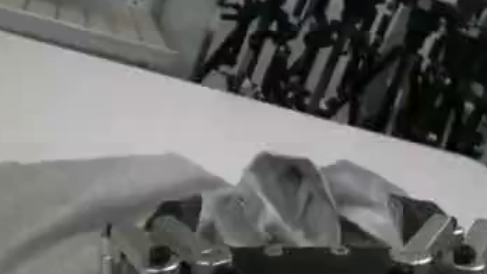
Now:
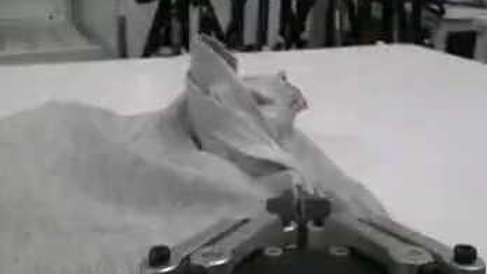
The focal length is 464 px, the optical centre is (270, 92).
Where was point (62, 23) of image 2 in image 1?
[142, 11]
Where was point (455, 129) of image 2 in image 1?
out of view
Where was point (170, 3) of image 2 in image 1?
[247, 28]
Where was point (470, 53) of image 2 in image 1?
out of view
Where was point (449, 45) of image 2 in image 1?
out of view
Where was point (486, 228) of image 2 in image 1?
out of view
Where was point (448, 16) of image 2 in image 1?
out of view
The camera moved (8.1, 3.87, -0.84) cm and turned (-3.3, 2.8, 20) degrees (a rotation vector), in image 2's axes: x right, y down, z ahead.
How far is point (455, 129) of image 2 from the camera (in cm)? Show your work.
In image 1: out of view, so can't triangulate
Depth by eye ~ 46.7 cm
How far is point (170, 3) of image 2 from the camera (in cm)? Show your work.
In image 1: (247, 28)
Lens distortion: small
Without the rotation = (247, 28) rotated by (3.3, -2.8, -20) degrees = (199, 17)
Disparity in x = 199 - 170 = 29 px
Pixels from centre = 199 - 270 = -71 px
Depth = (focal length * move right - pixels from centre * move ahead) / disparity = (464 * 8.1 - (-71) * (-0.84)) / 29 = (3758.4 - 59.64) / 29 = 3698.76 / 29 = 127.5 cm
